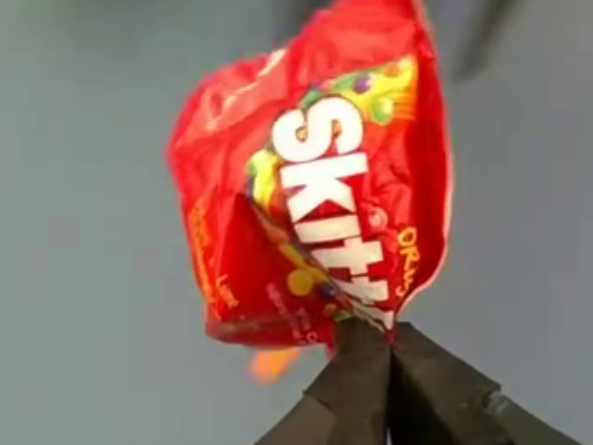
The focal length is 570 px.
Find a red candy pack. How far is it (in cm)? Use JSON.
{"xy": [310, 155], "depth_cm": 9.7}
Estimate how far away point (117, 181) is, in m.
0.30
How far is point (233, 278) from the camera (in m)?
0.10
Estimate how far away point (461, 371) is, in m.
0.08
